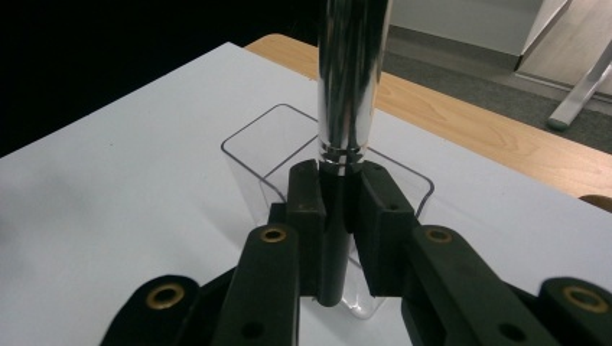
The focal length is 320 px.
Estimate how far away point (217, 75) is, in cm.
47.0
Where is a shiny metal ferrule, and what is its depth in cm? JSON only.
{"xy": [355, 18], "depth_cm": 6.6}
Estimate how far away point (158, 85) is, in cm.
46.8
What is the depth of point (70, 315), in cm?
25.2
